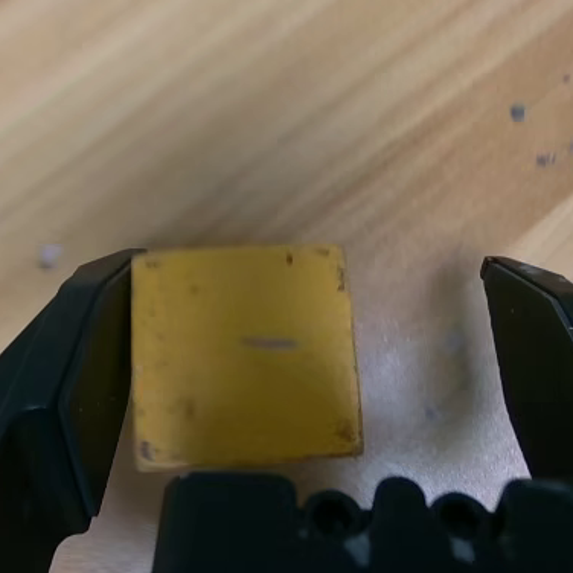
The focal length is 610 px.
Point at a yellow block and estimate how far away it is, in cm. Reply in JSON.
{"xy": [244, 355], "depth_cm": 9.7}
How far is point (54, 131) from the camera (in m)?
0.153
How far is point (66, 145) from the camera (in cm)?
15.2
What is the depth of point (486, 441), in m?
0.132
